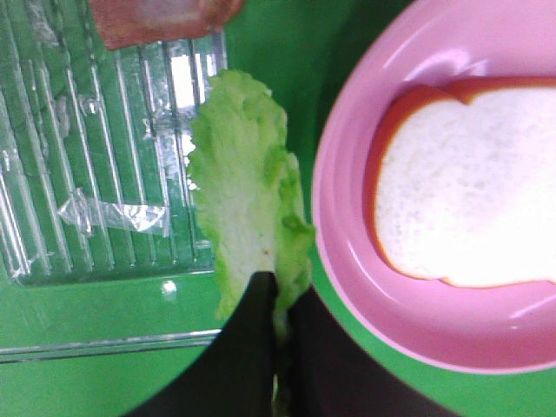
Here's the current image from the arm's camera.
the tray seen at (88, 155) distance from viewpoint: 206 mm
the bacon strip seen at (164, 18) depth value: 184 mm
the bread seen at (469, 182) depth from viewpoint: 194 mm
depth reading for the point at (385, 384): 67 mm
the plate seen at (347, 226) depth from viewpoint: 211 mm
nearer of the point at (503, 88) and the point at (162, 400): the point at (162, 400)
